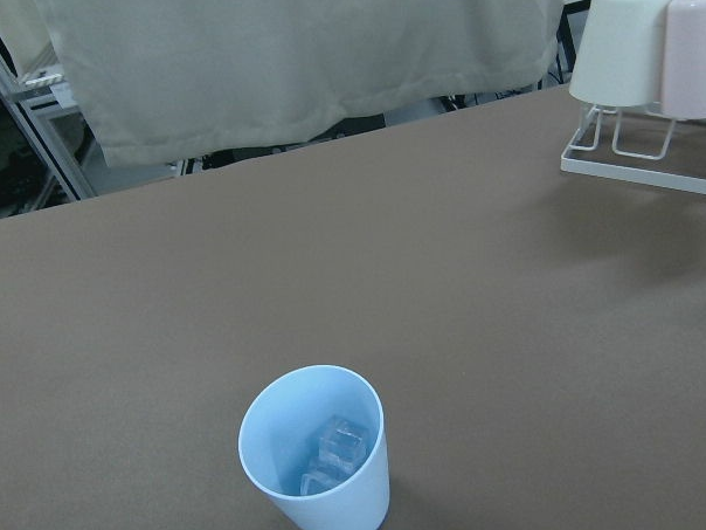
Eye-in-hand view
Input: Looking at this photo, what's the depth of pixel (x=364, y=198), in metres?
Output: 0.561 m
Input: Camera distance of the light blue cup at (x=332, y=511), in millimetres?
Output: 267 mm
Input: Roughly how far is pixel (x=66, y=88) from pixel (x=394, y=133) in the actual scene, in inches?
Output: 33.1 in
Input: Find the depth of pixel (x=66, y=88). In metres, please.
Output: 1.138 m
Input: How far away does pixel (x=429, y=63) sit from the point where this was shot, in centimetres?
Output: 119.6 cm
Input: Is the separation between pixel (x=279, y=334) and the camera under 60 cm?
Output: yes
